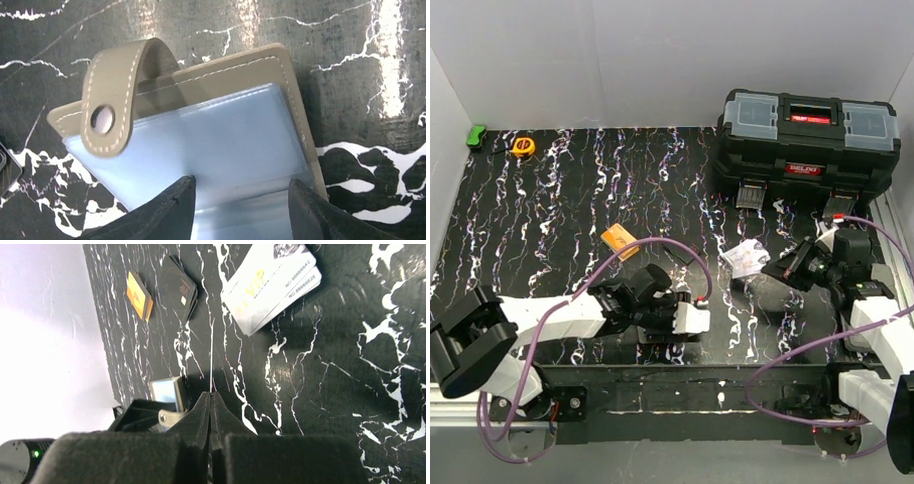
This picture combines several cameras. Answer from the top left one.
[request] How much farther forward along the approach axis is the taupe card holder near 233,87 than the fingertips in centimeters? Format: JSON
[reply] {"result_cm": 1.5}
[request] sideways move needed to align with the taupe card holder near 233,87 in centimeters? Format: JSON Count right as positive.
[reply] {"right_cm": -0.2}
